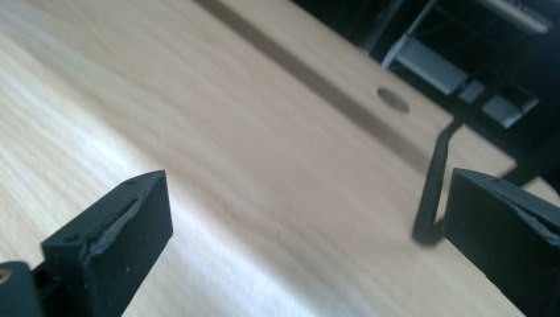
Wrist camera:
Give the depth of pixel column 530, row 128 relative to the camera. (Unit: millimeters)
1069mm.
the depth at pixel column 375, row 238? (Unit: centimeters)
23.0cm.
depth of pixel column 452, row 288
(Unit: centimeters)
22.8cm.
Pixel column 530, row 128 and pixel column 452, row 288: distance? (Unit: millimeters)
1182mm.
